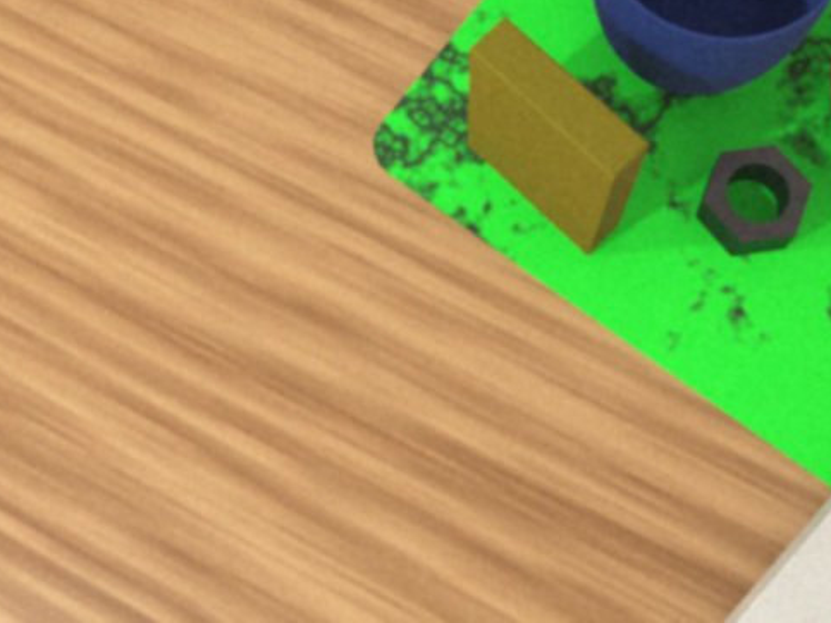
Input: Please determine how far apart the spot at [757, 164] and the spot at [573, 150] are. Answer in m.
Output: Roughly 0.09 meters.
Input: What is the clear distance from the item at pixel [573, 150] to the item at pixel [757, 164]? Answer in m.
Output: Roughly 0.03 meters.
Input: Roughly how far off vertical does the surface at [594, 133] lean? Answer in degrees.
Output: Roughly 90 degrees.
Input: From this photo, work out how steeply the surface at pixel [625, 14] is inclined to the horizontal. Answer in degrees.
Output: Roughly 89 degrees.
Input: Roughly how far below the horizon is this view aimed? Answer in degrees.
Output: Roughly 76 degrees.
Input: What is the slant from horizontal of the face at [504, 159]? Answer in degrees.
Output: Roughly 90 degrees.
